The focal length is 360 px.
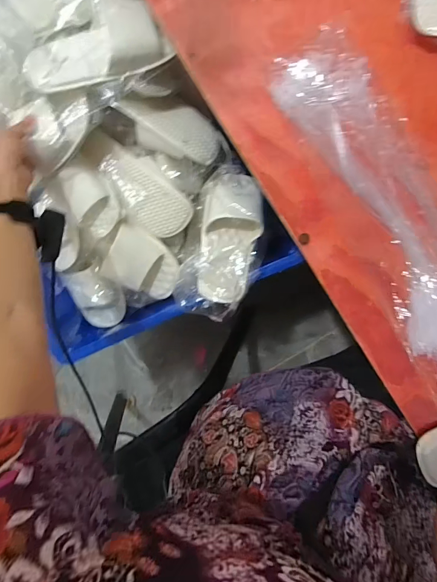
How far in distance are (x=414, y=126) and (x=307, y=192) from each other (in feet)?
0.54

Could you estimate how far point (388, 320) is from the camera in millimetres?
481

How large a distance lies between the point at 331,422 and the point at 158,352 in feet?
2.14

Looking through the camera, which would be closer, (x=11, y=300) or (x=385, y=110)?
(x=11, y=300)

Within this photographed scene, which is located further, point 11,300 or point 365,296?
point 365,296

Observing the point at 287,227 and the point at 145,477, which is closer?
the point at 287,227

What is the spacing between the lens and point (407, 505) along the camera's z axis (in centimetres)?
54.9

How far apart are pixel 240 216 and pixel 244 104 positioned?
17.4 cm

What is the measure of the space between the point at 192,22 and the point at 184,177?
0.734 feet

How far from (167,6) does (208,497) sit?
573 millimetres

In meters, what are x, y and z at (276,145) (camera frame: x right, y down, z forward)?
(0.077, -0.195, 0.453)

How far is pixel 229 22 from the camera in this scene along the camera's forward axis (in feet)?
1.41

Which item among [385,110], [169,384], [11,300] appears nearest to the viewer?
[11,300]

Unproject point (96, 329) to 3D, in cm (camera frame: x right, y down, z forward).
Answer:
(-24.5, 7.1, 75.2)

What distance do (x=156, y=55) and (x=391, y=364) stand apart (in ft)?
1.80

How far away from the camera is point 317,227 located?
47.0cm

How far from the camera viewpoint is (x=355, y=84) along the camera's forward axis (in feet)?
1.40

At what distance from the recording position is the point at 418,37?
16.22 inches

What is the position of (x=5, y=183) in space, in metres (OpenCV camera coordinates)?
(-0.273, -0.141, 0.454)

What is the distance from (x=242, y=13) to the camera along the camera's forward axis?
42.7 cm

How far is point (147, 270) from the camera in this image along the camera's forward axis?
2.101 ft

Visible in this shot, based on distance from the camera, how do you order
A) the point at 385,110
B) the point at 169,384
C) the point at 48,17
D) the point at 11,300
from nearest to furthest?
the point at 11,300 < the point at 385,110 < the point at 48,17 < the point at 169,384

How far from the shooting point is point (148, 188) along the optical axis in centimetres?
58.4
